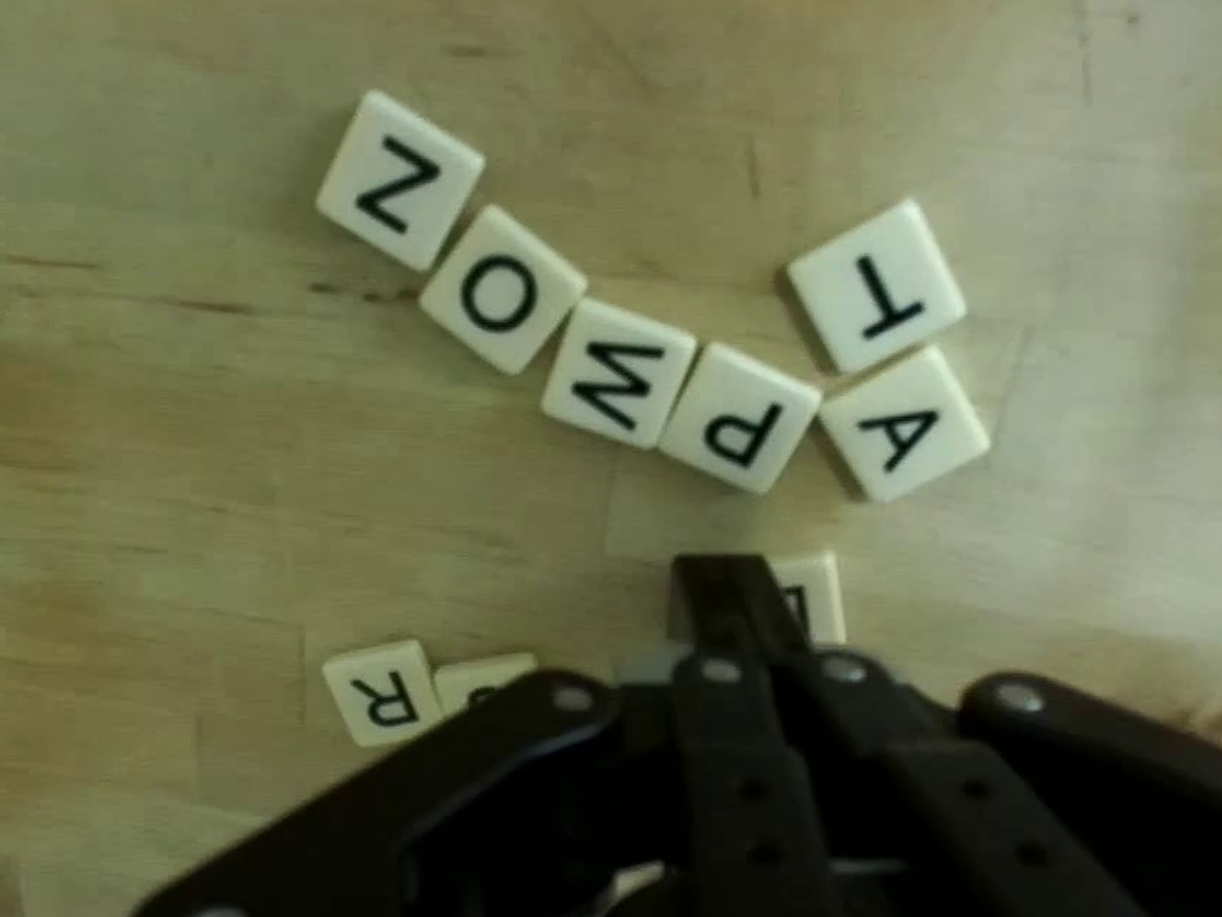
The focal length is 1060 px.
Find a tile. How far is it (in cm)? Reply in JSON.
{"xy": [408, 169], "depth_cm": 14.9}
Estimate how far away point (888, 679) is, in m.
0.126
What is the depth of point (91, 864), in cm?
22.5
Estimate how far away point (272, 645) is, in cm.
19.4
